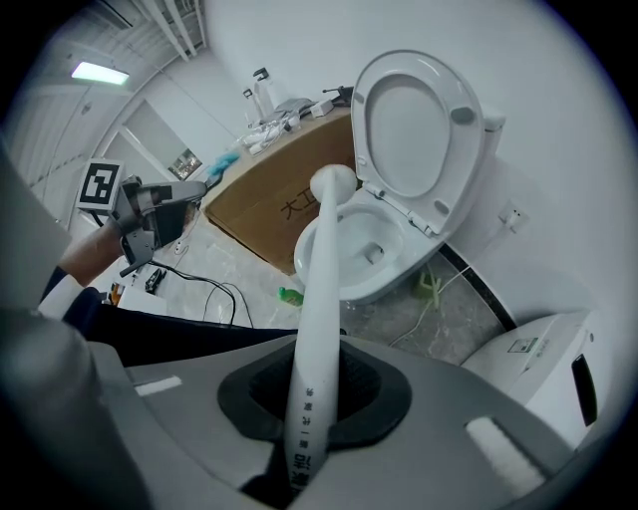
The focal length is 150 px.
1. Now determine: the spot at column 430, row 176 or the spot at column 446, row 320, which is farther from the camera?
The spot at column 446, row 320.
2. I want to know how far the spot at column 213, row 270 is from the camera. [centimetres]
Approx. 129.1 centimeters.
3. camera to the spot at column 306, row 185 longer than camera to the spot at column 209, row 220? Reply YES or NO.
YES.
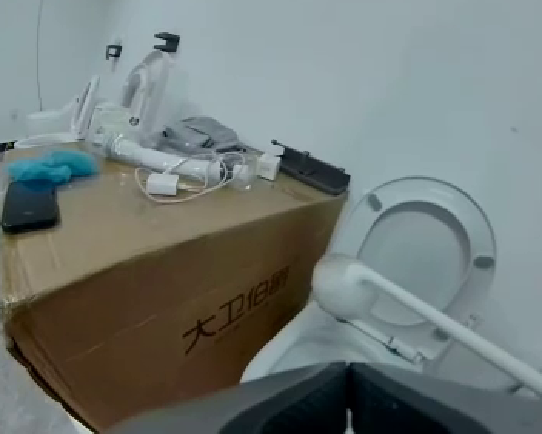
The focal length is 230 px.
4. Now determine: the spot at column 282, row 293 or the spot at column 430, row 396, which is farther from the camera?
The spot at column 282, row 293.
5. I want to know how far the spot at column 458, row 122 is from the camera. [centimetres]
Approx. 50.7 centimeters.
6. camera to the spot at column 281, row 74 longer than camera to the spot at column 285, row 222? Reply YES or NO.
YES.
